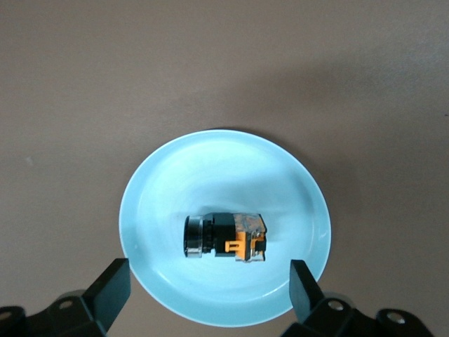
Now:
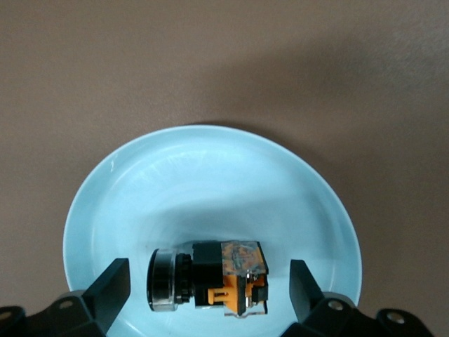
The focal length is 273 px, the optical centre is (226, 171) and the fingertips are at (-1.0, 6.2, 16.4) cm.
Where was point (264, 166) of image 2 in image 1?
[266, 159]
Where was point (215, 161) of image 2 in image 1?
[231, 155]
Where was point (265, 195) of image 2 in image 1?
[266, 180]
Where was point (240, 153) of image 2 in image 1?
[249, 150]
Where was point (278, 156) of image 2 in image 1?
[276, 153]
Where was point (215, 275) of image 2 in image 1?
[230, 232]
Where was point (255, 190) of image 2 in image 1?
[259, 176]
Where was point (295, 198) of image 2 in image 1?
[286, 182]
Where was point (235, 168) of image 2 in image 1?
[245, 160]
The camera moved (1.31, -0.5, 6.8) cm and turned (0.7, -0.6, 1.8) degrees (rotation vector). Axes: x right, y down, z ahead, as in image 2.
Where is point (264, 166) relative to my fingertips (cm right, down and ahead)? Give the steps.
In image 1: (266, 159)
Lens distortion: small
With the camera's turn undone = (266, 159) rotated by (-0.7, 0.6, -1.8) degrees = (269, 161)
Shift in x = 269 - 264 = 5 px, too small to triangulate
Depth: about 15.5 cm
Right of the camera = (x - centre x) * depth / focal length = (264 - 226) * 15.5 / 273 = 2.2 cm
Down from the camera = (y - centre y) * depth / focal length = (166 - 171) * 15.5 / 273 = -0.3 cm
Offset = (right, down, depth) - fingertips = (2.2, -0.3, 15.5) - (-1.0, 6.2, 16.4) = (3.2, -6.5, -0.9) cm
Would the fingertips close on that exact spot? no
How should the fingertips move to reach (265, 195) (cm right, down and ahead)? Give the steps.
In image 1: (266, 180)
Lens distortion: small
With the camera's turn undone = (266, 180) rotated by (-0.7, 0.6, -1.8) degrees = (269, 182)
Shift in y = 182 - 195 = -13 px
Pixels from centre = 182 - 171 = 11 px
Depth = (focal length * move down - pixels from centre * move ahead) / shift = (273 * (-0.5) - 11 * 6.8) / (-13) = (-136.5 - 74.8) / (-13) = -211.3 / (-13) = 16.3 cm
Right of the camera = (x - centre x) * depth / focal length = (265 - 226) * 16.3 / 273 = 2.3 cm
Down from the camera = (y - centre y) * depth / focal length = (195 - 171) * 16.3 / 273 = 1.4 cm
Offset = (right, down, depth) - fingertips = (2.3, 1.4, 16.3) - (-1.0, 6.2, 16.4) = (3.3, -4.8, -0.1) cm
Would the fingertips close on that exact spot? no
